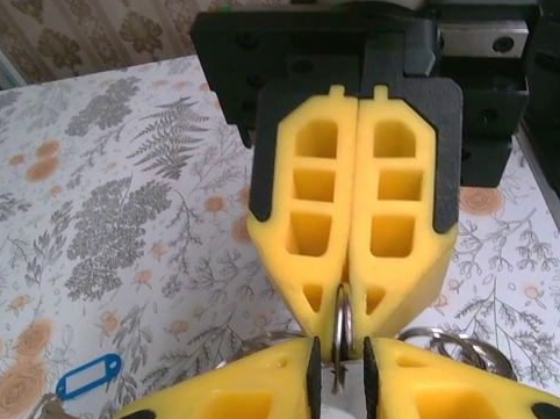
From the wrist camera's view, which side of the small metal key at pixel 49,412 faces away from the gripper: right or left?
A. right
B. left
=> B
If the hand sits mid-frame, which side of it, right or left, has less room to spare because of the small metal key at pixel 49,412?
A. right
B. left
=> B
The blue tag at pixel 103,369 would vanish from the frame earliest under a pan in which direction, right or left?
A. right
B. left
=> A
